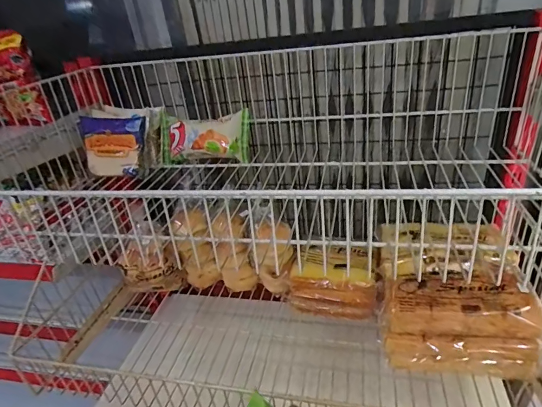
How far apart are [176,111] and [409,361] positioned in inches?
26.22

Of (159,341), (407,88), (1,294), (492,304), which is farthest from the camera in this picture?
(1,294)

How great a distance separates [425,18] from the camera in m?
0.805

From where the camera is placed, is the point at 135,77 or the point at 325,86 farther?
the point at 135,77

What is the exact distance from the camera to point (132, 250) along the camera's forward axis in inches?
30.74

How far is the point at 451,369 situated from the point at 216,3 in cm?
89.9

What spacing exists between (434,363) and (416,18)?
0.709 m

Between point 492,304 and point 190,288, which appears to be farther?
point 190,288

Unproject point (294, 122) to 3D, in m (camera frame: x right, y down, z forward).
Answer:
(0.048, -0.167, 0.754)

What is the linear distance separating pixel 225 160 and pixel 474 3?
61.3 centimetres

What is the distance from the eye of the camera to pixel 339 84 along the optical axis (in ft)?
2.273

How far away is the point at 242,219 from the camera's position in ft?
2.634

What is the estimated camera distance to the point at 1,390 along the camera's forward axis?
1.235 meters

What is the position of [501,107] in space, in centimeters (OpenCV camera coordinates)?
(41.3, -17.2, 65.0)

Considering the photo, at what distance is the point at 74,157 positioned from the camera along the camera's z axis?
0.772 m

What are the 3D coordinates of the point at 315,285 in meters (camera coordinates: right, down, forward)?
(0.087, 0.160, 0.719)

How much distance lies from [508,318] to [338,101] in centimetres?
46.0

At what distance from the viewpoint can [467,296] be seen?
57.5 centimetres

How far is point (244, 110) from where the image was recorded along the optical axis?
29.04 inches

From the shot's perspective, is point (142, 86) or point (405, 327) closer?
point (405, 327)

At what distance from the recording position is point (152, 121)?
771 mm

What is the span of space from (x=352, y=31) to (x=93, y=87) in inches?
23.29

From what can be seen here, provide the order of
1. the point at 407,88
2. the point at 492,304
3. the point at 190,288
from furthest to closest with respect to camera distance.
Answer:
the point at 190,288, the point at 407,88, the point at 492,304
